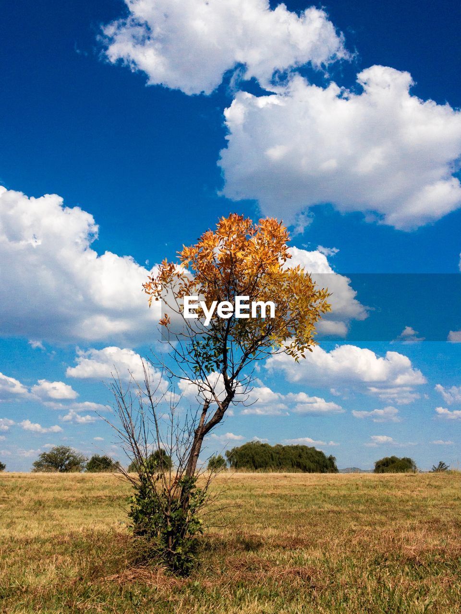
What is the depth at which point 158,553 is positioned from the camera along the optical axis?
793 centimetres

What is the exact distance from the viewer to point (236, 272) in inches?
344

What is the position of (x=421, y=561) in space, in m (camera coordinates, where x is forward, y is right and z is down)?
(8.92, 3.59, 4.79)

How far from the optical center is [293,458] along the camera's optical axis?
56219mm

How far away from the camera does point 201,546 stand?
9836 mm

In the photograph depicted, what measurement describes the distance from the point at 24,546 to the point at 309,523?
26.3ft

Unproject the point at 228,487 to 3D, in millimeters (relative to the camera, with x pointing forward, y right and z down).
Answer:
(24828, -113, 9454)

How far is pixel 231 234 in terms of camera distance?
860 centimetres

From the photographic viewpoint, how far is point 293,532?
40.3 feet

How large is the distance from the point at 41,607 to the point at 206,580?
247 centimetres

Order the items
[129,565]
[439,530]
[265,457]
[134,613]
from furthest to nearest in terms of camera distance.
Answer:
1. [265,457]
2. [439,530]
3. [129,565]
4. [134,613]

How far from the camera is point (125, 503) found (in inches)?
744

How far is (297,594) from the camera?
22.8 ft

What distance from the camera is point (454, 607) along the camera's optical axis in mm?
6305

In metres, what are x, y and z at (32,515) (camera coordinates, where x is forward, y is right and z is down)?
(16.50, -6.87, 7.27)

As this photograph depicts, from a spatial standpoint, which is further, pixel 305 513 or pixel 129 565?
pixel 305 513

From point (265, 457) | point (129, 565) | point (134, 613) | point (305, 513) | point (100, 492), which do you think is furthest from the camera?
point (265, 457)

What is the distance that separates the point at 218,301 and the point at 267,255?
139 centimetres

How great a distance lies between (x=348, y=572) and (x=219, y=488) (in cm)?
1771

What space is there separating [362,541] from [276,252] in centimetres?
684

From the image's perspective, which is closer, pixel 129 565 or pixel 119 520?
pixel 129 565

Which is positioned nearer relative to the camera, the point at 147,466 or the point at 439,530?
the point at 147,466

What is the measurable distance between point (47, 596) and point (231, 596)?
2.54 metres
